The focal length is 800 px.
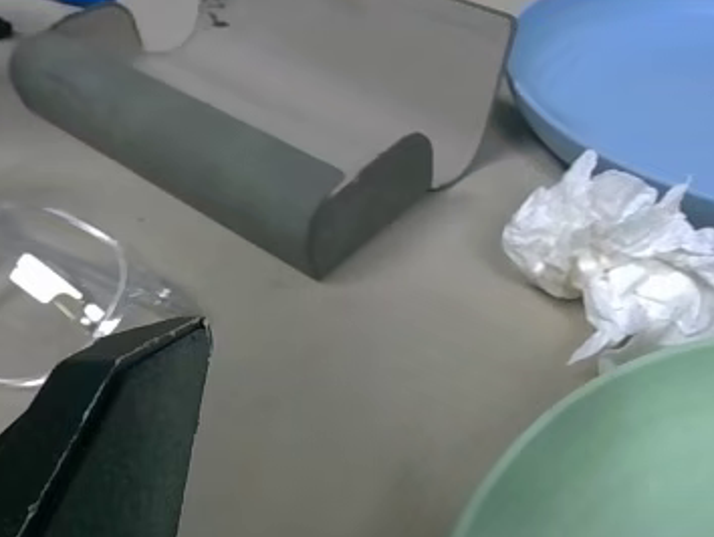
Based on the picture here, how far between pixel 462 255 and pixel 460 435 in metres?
0.06

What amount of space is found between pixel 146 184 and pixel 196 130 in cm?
3.0

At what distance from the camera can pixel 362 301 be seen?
19.8cm

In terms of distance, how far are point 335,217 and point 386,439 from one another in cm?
5.7

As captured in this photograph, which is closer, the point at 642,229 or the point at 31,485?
the point at 31,485

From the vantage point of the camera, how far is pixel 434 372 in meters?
0.18

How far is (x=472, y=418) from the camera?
17.0 centimetres

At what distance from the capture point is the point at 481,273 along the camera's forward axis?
0.21 m

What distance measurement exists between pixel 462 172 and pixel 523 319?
59 mm

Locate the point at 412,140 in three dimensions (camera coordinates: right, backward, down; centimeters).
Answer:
(1.5, -20.7, -3.3)

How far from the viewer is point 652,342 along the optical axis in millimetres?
177

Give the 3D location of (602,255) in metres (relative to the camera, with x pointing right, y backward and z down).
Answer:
(0.057, -0.184, -0.003)

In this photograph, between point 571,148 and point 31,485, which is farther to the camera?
point 571,148

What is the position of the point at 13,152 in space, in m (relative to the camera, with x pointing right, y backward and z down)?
(-0.103, -0.246, -0.035)

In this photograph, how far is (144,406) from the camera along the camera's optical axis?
7.9cm

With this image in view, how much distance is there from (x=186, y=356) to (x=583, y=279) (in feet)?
0.38

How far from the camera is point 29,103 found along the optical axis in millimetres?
258

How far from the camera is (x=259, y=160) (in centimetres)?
20.2

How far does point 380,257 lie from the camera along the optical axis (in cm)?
21.0
